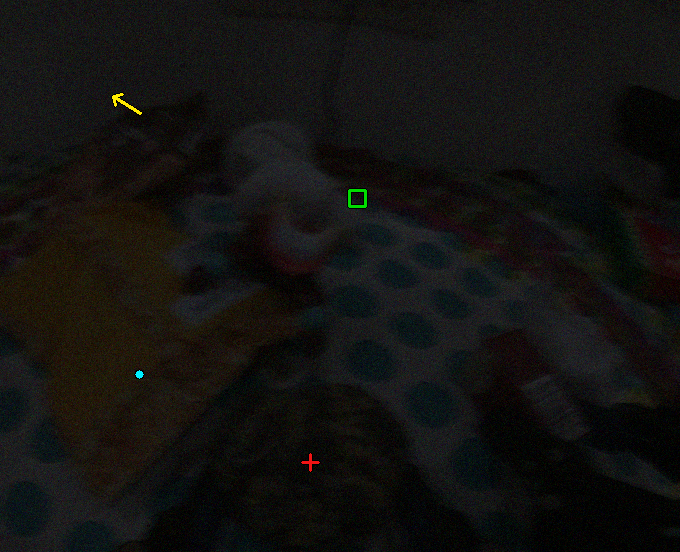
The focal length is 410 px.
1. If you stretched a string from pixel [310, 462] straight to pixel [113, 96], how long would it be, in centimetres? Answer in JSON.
{"estimate_cm": 36.2}
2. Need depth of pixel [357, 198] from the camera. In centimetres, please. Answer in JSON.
{"estimate_cm": 29.6}
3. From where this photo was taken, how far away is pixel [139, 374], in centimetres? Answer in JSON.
{"estimate_cm": 13.0}
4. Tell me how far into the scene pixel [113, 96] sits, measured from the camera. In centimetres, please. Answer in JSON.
{"estimate_cm": 30.8}
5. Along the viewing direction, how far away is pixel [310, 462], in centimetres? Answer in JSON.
{"estimate_cm": 9.3}
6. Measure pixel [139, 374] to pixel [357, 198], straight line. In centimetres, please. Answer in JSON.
{"estimate_cm": 20.6}
